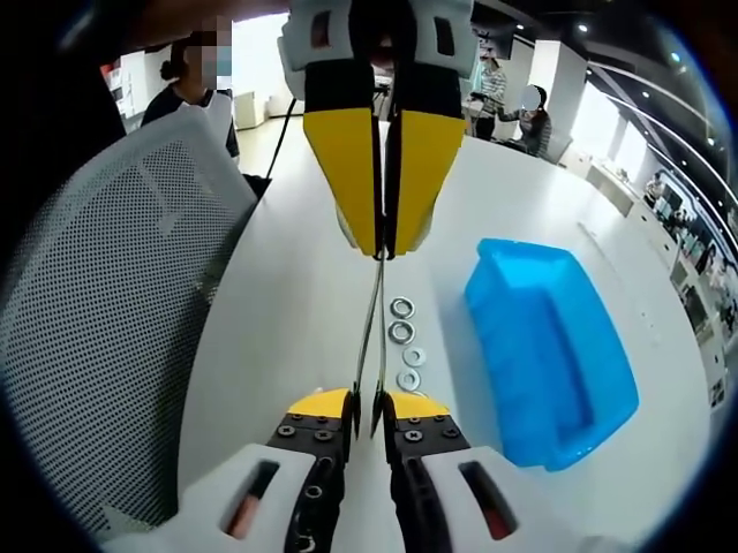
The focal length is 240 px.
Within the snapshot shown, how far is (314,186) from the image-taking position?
30.3cm

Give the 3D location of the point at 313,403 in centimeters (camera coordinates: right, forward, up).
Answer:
(-2.4, 8.8, -5.0)

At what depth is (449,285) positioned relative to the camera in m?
0.208

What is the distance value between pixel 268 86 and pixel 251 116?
0.780 meters

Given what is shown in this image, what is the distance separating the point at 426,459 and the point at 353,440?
0.275 ft

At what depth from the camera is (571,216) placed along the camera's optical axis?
1.204 ft

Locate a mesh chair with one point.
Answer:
[103, 335]

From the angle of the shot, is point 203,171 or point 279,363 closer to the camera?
point 279,363

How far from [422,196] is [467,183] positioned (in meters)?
0.356

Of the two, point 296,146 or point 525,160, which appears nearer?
point 296,146

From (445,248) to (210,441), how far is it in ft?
0.859

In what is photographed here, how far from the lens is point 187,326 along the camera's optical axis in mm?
167

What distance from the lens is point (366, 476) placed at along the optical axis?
0.106 metres

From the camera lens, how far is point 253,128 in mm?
3062

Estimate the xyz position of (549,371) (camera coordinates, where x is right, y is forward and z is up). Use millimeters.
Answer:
(147, 152, -75)

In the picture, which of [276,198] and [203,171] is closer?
[203,171]

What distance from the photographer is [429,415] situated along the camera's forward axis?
0.268 ft

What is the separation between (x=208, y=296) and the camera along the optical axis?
19.8cm
